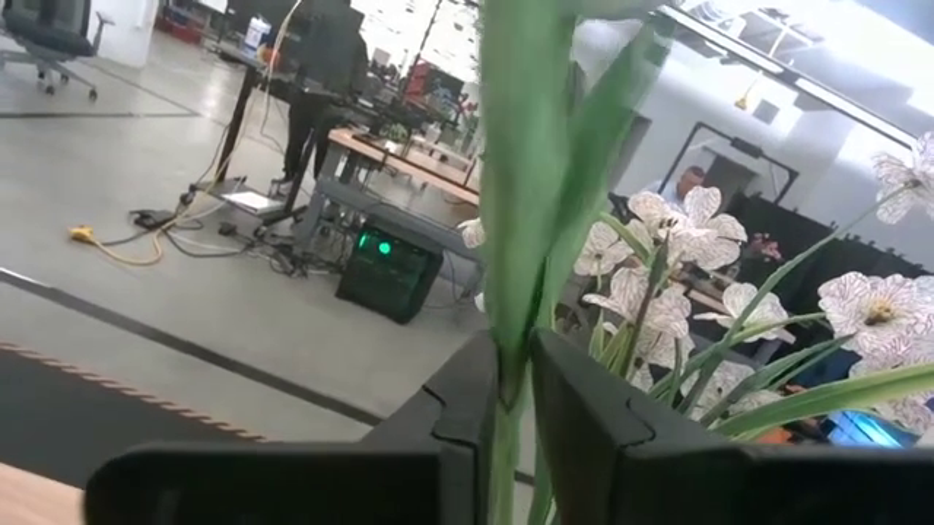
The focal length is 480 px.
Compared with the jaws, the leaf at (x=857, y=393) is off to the right.
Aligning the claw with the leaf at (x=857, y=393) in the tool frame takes 0.107 metres to the right and 0.030 metres down.
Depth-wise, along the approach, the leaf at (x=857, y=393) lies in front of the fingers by 0.024 metres.
